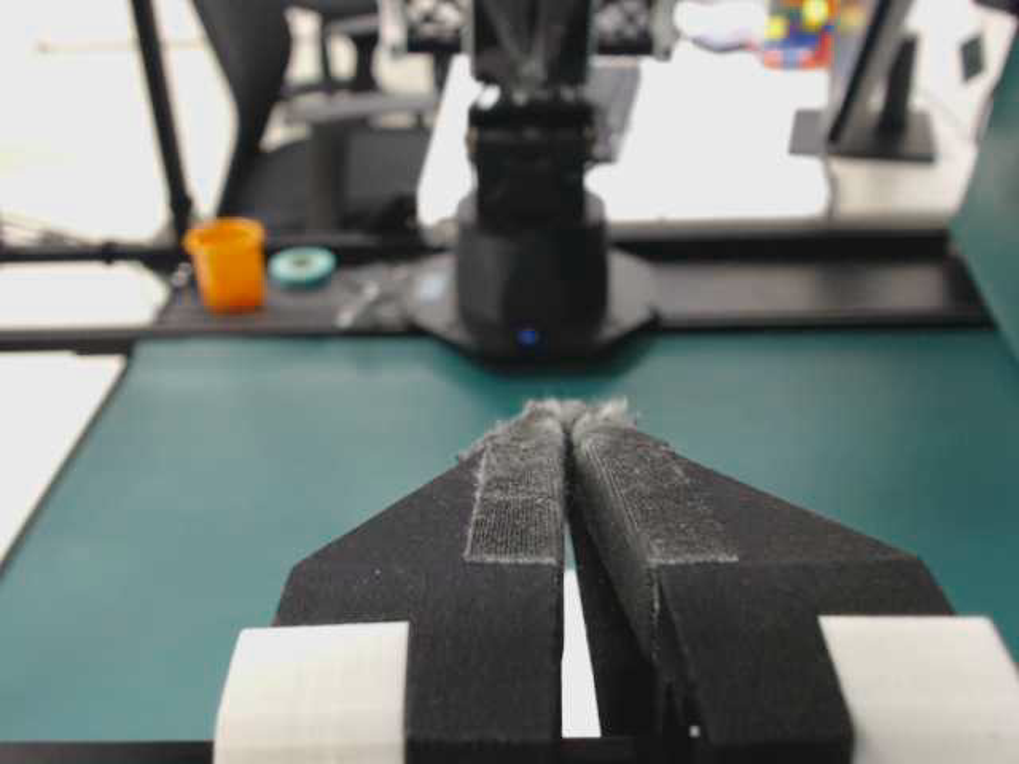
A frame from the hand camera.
(1) I'm curious how wide the orange cup @ (225, 247) is.
[1] 3.9 inches [2] 2.0 inches
Solution: 2
